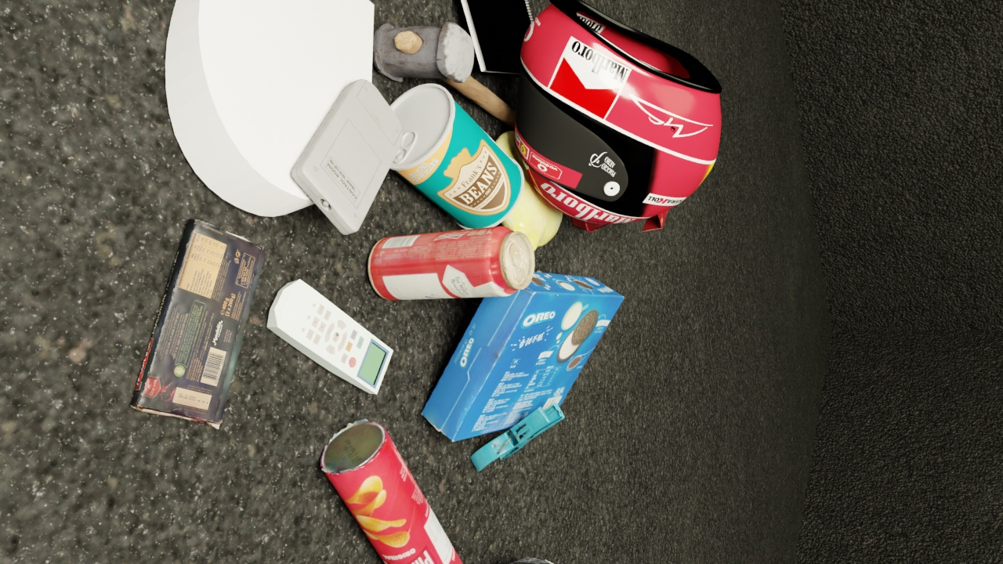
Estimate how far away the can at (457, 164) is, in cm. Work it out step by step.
Opposite edges: (393, 102), (504, 219)
Physical size ≈ 17.6 cm
Apparent size = √((504 − 393)² + (219 − 102)²) = 161 px
Focal length ≈ 720 px
Distance from the camera = focal length × physical size ÷ apparent size = 720 × 17.6 ÷ 161 = 78.7 cm
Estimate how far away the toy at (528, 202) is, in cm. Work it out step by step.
Opposite edges: (495, 142), (552, 239)
Physical size ≈ 14.8 cm
Apparent size = √((552 − 495)² + (239 − 142)²) = 113 px
Distance from the camera = focal length × physical size ÷ apparent size = 720 × 14.8 ÷ 113 = 94.3 cm
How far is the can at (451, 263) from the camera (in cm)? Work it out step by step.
Opposite edges: (367, 268), (535, 260)
Physical size ≈ 16.7 cm
Apparent size = √((535 − 367)² + (268 − 260)²) = 168 px
Distance from the camera = focal length × physical size ÷ apparent size = 720 × 16.7 ÷ 168 = 71.6 cm
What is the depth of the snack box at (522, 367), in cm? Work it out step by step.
Opposite edges: (554, 272), (455, 441)
Physical size ≈ 23.5 cm
Apparent size = √((554 − 455)² + (441 − 272)²) = 196 px
Distance from the camera = focal length × physical size ÷ apparent size = 720 × 23.5 ÷ 196 = 86.3 cm
